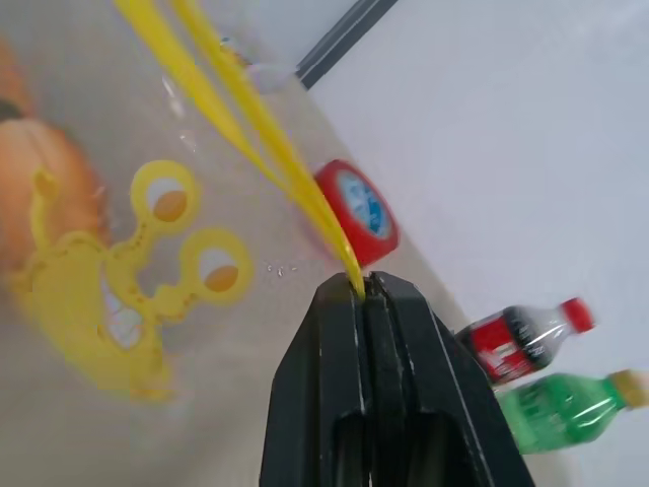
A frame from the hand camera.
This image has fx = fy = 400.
Q: what is distance between the point at (x=351, y=367) and the point at (x=414, y=375)
Report lengths in mm.
A: It comes to 10 millimeters.
Q: what is distance between the point at (x=531, y=368) and the point at (x=606, y=64)
Report lengths in mm.
A: It comes to 486 millimeters.
Q: what is distance between the point at (x=509, y=376) and the point at (x=494, y=323)
Report lengths in mm.
A: It comes to 48 millimeters.
Q: How much distance separates the camera from the point at (x=606, y=64)? Report lengths in mm.
A: I'd say 569 millimeters.
Q: How far back from the point at (x=351, y=367) is the point at (x=494, y=323) along the optical axis? Report lengths in mm.
A: The point at (x=494, y=323) is 297 millimeters farther back.
Q: Which is the far one, the point at (x=581, y=432) or the point at (x=414, y=375)?
A: My answer is the point at (x=581, y=432).
Q: How far does the camera sit from the point at (x=531, y=368)? Report lengths in mm.
A: Its depth is about 343 millimeters.
Q: Is the point at (x=509, y=376) more than 200 millimeters from where the picture was taken?
A: yep
